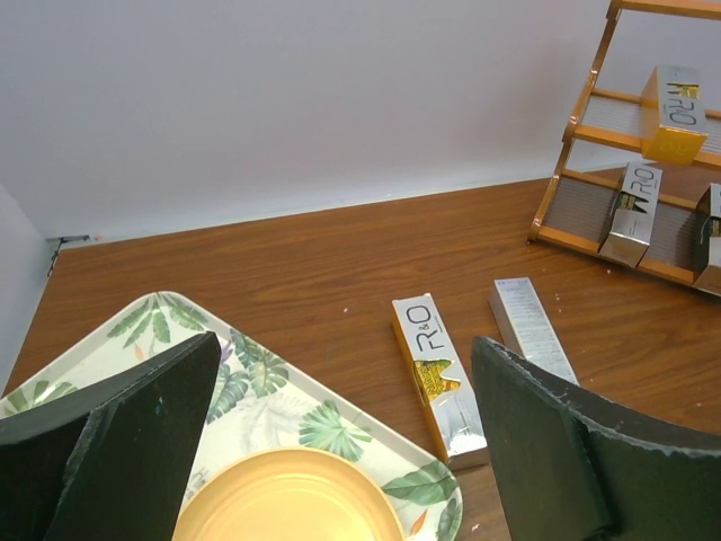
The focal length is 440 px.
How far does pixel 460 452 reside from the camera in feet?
1.266

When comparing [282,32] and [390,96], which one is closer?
[282,32]

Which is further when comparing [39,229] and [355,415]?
[39,229]

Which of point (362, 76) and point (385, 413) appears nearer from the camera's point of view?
point (385, 413)

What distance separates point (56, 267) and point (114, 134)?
0.205m

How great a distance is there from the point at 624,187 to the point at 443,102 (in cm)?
28.5

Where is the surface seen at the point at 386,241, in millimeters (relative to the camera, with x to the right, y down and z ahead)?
(28, -47, 638)

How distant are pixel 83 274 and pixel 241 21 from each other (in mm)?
395

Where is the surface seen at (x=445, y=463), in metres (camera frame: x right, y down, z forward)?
(0.071, 0.173, 0.400)

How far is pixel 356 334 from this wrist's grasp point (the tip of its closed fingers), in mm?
378

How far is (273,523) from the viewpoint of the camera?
1.217 ft

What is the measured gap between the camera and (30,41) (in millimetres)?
490

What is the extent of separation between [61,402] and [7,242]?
25.71 inches

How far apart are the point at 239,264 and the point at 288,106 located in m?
0.229

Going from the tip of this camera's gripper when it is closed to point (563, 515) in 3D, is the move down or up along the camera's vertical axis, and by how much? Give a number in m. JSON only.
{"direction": "down", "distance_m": 0.021}

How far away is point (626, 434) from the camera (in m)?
0.068

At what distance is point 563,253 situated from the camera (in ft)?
2.015

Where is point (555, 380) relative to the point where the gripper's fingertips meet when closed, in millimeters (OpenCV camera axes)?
(52, 0, -46)

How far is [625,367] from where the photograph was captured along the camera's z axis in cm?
48.5

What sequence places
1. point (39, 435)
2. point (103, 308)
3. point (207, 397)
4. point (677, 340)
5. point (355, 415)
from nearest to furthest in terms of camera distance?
point (39, 435) < point (207, 397) < point (355, 415) < point (677, 340) < point (103, 308)

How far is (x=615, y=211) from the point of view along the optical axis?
1.889 feet

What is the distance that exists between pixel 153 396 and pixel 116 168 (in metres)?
0.621

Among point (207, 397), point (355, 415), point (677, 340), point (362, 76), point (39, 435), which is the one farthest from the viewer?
point (362, 76)

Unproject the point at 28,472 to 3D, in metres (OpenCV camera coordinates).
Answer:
(-0.050, 0.029, 0.064)

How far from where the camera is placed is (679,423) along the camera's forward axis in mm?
440

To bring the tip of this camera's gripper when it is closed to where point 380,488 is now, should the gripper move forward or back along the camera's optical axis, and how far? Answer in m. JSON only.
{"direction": "forward", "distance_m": 0.222}

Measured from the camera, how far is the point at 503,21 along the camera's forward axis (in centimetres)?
58.7
